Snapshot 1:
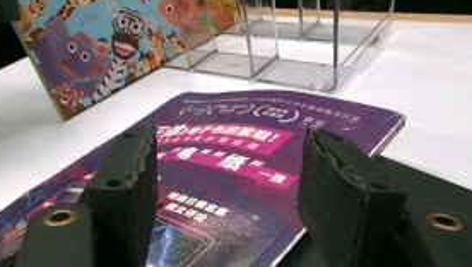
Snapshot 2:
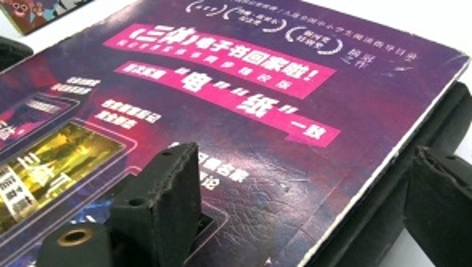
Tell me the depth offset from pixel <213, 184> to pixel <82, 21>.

Around 24.3 cm deeper.

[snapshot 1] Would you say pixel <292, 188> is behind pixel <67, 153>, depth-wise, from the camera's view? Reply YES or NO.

NO

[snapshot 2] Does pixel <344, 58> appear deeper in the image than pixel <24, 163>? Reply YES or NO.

YES

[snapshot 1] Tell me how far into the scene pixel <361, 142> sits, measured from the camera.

About 18.9 cm.

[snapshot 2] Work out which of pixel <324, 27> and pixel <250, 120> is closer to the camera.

Pixel <250, 120> is closest.

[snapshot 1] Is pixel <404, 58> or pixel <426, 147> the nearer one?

Going with pixel <426, 147>.

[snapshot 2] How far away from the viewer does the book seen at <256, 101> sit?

Close to 13.6 cm.

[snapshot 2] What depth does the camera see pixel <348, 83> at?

Its depth is about 13.5 cm.

